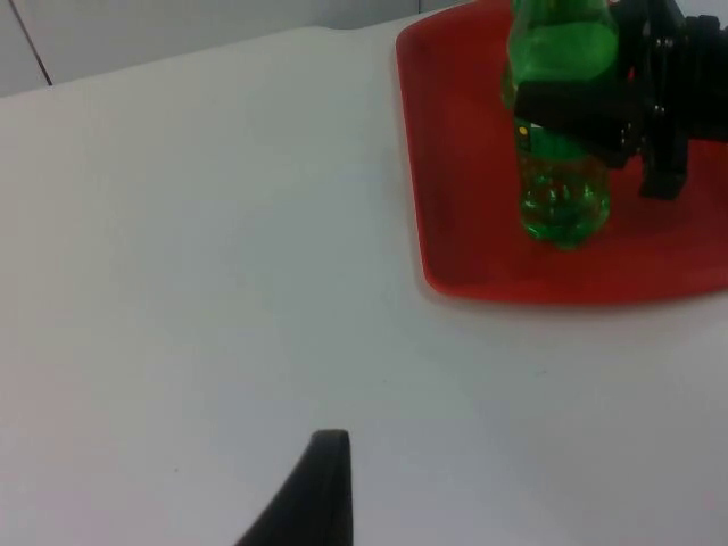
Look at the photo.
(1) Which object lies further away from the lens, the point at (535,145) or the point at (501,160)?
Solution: The point at (501,160)
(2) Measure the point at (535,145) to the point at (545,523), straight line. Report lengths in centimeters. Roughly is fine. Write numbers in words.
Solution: Twenty-three centimetres
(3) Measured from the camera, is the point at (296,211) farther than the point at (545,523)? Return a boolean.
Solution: True
